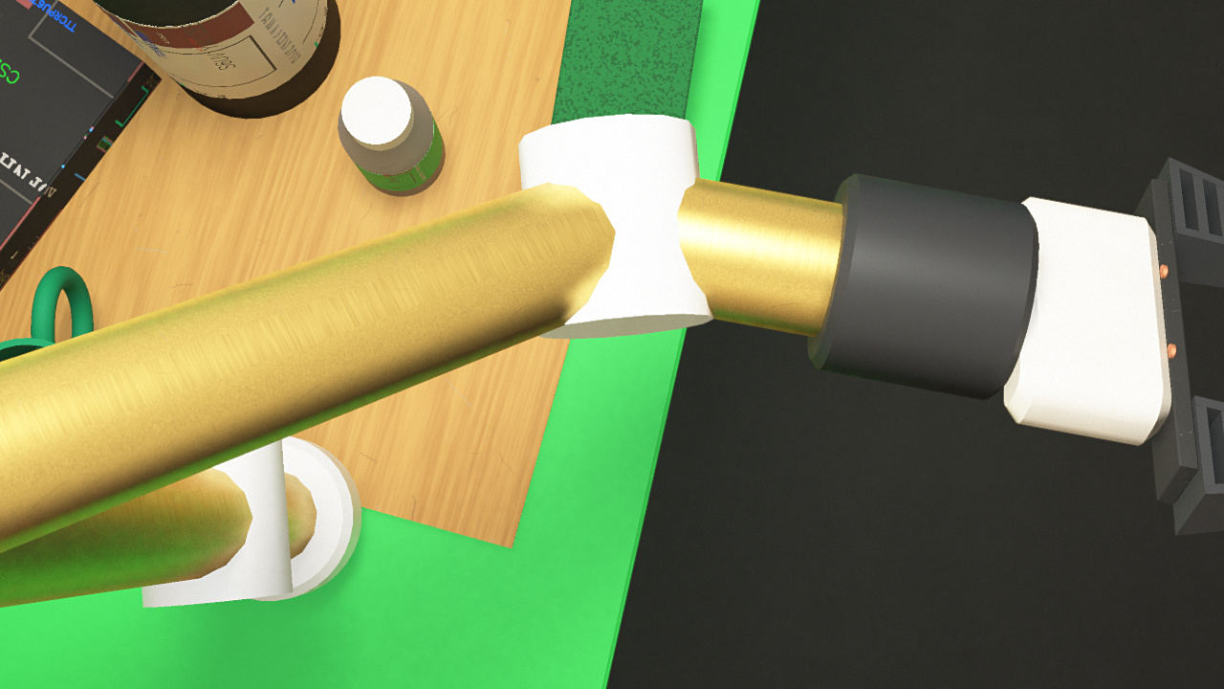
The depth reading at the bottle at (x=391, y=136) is 0.713 m.
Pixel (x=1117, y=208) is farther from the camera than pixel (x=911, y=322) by 1.085 m.
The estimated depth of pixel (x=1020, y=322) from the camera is 0.502 m.
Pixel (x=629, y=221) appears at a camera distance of 0.505 m.
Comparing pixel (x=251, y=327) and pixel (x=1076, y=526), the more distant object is pixel (x=1076, y=526).
